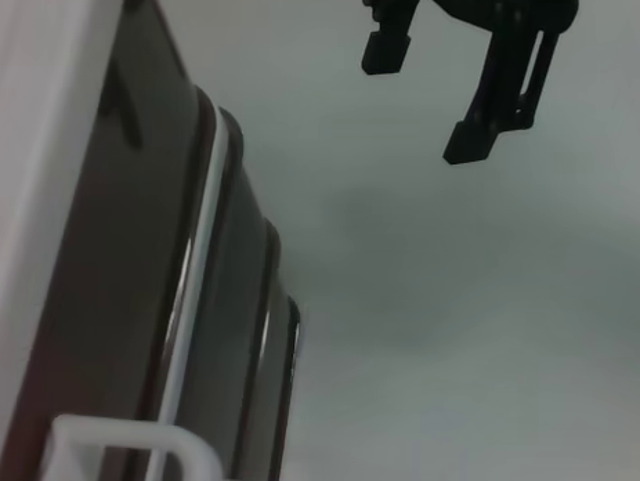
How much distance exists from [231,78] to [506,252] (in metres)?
0.191

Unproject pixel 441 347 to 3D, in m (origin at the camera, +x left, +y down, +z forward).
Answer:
(-0.061, 0.054, 0.425)

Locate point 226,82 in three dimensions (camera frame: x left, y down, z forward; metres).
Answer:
(0.055, -0.093, 0.501)

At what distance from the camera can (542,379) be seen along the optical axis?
0.412 m

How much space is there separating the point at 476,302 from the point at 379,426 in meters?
0.081

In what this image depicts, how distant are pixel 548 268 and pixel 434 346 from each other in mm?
71

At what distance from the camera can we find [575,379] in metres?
0.410

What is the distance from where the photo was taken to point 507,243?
44.1 centimetres

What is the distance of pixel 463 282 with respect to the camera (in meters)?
0.437

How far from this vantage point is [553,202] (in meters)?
0.445

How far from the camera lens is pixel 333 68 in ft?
1.621

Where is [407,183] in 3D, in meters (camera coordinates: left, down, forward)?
(-0.048, -0.031, 0.462)

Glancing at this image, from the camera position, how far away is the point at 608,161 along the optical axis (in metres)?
0.449

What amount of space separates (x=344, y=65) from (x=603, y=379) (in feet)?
0.741

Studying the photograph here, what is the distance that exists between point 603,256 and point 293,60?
20.8cm

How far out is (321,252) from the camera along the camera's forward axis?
1.496 feet

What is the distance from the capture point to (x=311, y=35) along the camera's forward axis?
502mm

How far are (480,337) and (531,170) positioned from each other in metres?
0.097
